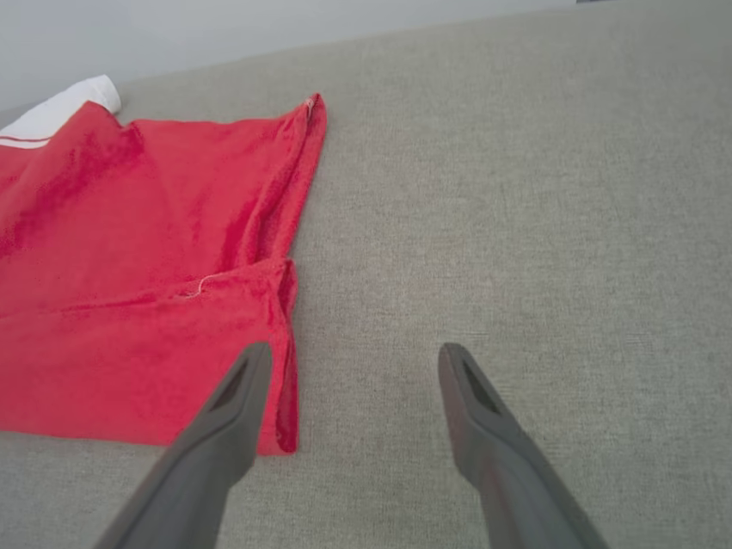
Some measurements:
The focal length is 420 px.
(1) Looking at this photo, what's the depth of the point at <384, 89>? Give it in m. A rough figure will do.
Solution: 0.32 m
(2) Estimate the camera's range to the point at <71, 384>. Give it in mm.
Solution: 240 mm
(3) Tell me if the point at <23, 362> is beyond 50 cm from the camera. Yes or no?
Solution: no
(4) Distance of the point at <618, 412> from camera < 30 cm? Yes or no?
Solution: yes
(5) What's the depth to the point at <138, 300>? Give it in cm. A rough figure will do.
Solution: 25 cm
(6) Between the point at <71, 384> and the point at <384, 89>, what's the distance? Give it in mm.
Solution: 289 mm
